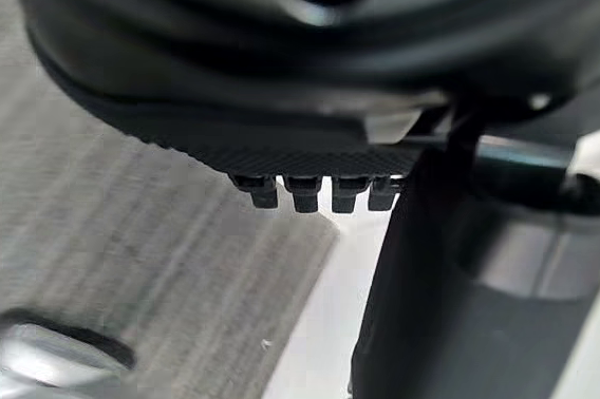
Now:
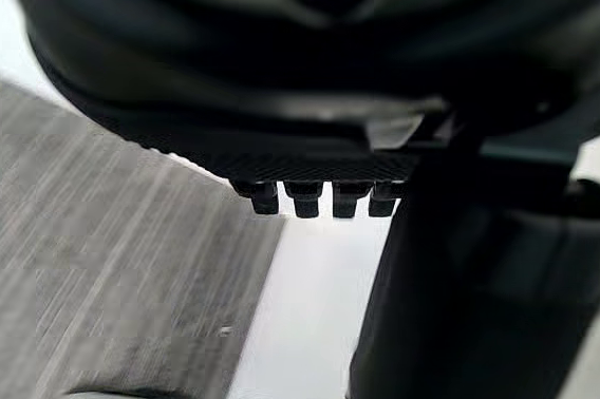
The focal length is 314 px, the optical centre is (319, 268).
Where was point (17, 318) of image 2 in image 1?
[81, 314]
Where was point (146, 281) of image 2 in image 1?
[202, 288]
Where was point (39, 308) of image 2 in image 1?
[102, 306]
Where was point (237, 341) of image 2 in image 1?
[275, 356]
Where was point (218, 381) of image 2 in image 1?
[252, 389]
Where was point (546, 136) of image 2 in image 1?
on the gripper
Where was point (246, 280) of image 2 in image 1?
[292, 295]
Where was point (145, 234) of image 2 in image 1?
[206, 239]
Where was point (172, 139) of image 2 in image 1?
on the gripper
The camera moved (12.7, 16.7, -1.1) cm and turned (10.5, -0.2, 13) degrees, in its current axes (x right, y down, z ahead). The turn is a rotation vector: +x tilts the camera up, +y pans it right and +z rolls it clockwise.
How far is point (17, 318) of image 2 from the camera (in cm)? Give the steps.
Same point in image 1: (81, 314)
Lens distortion: small
Corrected for the turn = (81, 314) rotated by (-10.5, 0.2, -13) degrees = (92, 431)
Parallax in y = 431 - 318 = 113 px
Pixels from centre = 431 - 268 = 163 px
Depth = (focal length × move down - pixels from centre × move ahead) / parallax = (314 × 16.7 - 163 × (-1.1)) / 113 = (5243.8 - (-179.3)) / 113 = 5423.1 / 113 = 48.0 cm
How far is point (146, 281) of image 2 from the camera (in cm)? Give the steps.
Same point in image 1: (202, 288)
Lens distortion: small
Corrected for the turn = (202, 288) rotated by (-10.5, 0.2, -13) degrees = (213, 374)
Parallax in y = 374 - 281 = 93 px
Pixels from centre = 374 - 268 = 106 px
Depth = (focal length × move down - pixels from centre × move ahead) / parallax = (314 × 16.7 - 106 × (-1.1)) / 93 = (5243.8 - (-116.6)) / 93 = 5360.4 / 93 = 57.6 cm
